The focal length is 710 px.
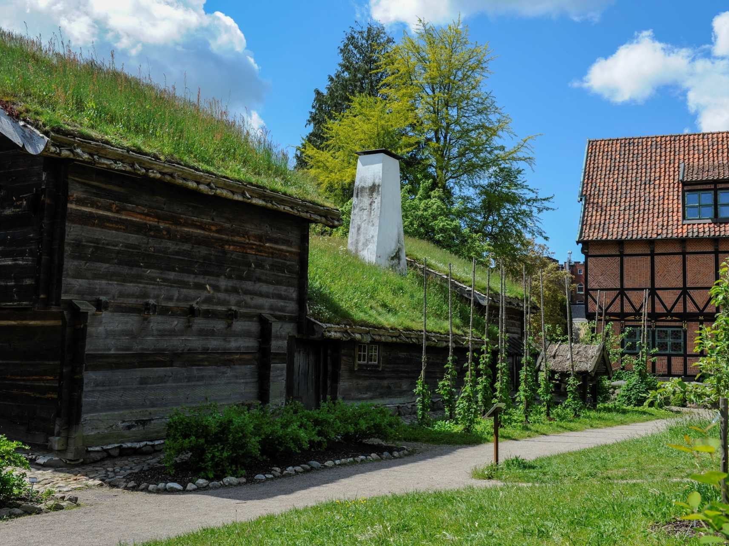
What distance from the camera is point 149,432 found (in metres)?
11.6

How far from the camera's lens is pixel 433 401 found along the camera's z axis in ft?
65.9

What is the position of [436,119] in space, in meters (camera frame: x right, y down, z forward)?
(3.65, -7.79, 35.84)

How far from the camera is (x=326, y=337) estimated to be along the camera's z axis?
49.0 feet

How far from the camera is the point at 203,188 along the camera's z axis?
12.0m

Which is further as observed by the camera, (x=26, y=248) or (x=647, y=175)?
(x=647, y=175)

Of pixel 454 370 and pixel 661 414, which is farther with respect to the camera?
pixel 661 414

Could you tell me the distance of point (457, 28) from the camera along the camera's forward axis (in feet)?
118

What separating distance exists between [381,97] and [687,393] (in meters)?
37.1

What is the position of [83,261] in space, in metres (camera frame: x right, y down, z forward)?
(-4.28, -0.17, 10.71)

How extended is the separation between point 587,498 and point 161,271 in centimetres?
782

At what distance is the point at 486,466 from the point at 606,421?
26.3 feet

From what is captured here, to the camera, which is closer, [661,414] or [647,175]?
[661,414]

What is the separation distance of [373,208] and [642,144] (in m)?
14.4

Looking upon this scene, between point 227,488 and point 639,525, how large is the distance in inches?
206

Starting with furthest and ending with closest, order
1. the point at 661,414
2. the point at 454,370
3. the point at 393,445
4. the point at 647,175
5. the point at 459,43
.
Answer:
the point at 459,43 > the point at 647,175 > the point at 661,414 > the point at 454,370 > the point at 393,445

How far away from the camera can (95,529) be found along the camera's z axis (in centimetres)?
692

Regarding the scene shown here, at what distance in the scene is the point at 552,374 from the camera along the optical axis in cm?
2064

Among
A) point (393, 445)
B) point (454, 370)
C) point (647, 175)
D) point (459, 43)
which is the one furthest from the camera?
point (459, 43)

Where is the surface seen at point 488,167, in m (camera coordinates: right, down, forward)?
(6.33, -5.37, 36.13)

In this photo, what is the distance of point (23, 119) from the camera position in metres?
10.1

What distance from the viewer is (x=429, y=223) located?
32.1 m

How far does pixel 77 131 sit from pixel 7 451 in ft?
16.0
